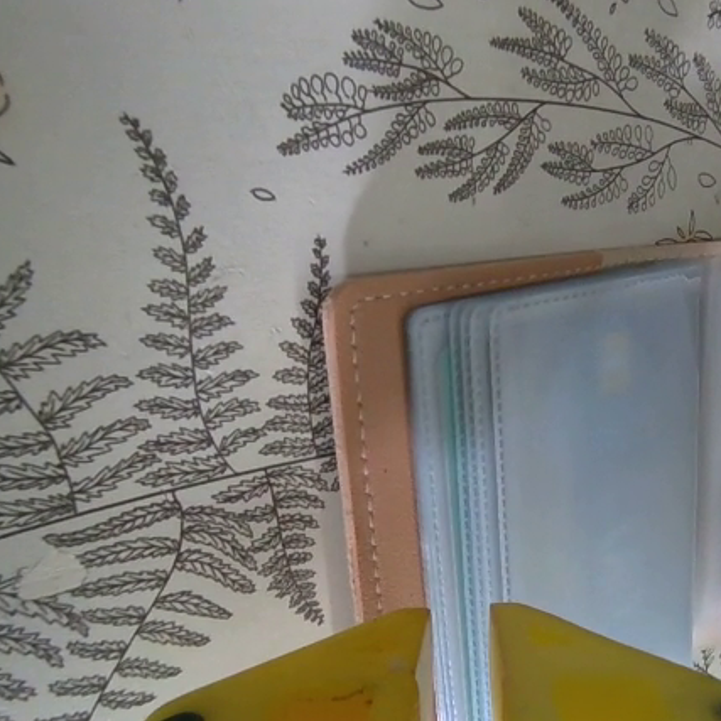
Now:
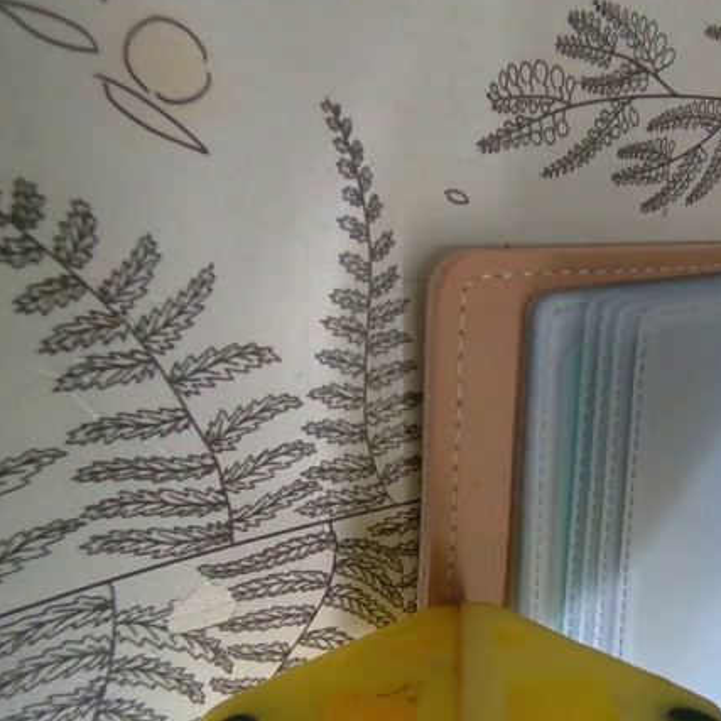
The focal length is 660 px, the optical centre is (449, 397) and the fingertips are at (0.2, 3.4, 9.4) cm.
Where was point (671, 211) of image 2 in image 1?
[480, 200]
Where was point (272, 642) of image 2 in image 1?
[127, 606]
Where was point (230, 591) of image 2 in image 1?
[78, 559]
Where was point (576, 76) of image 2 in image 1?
[367, 86]
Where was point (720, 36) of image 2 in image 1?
[505, 46]
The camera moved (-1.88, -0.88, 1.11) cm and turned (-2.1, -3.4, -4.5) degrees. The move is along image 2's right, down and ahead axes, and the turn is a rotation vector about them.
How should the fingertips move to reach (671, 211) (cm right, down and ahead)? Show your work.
Match in image 1: (480, 200)
Lens distortion: small
Corrected for the turn = (480, 200) rotated by (2.1, 3.4, 4.5) degrees = (537, 177)
Disparity in x = 537 - 671 = -134 px
Pixels from centre = 537 - 449 = 88 px
Depth = (focal length · move right - pixels from centre · move ahead) / disparity = (660 · (-1.88) - 88 · 1.11) / (-134) = (-1240.8 - 97.68) / (-134) = -1338.48 / (-134) = 10.0 cm
Right of the camera = (x - centre x) · depth / focal length = (671 - 449) · 10.0 / 660 = 3.4 cm
Down from the camera = (y - centre y) · depth / focal length = (211 - 397) · 10.0 / 660 = -2.8 cm
Offset = (right, down, depth) - fingertips = (3.4, -2.8, 10.0) - (0.2, 3.4, 9.4) = (3.2, -6.2, 0.6) cm
If I closed now, would that point be between the fingertips? no
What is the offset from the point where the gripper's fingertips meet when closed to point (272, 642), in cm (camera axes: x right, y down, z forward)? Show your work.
Match in image 1: (127, 606)
Lens distortion: small
Corrected for the turn = (127, 606) rotated by (2.1, 3.4, 4.5) degrees = (163, 551)
Disparity in x = 163 - 272 = -109 px
Pixels from centre = 163 - 449 = -286 px
Depth = (focal length · move right - pixels from centre · move ahead) / disparity = (660 · (-1.88) - (-286) · 1.11) / (-109) = (-1240.8 - (-317.46)) / (-109) = -923.34 / (-109) = 8.5 cm
Right of the camera = (x - centre x) · depth / focal length = (272 - 449) · 8.5 / 660 = -2.3 cm
Down from the camera = (y - centre y) · depth / focal length = (642 - 397) · 8.5 / 660 = 3.2 cm
Offset = (right, down, depth) - fingertips = (-2.3, 3.2, 8.5) - (0.2, 3.4, 9.4) = (-2.5, -0.2, -0.9) cm
If I closed now, would that point be between the fingertips? maybe
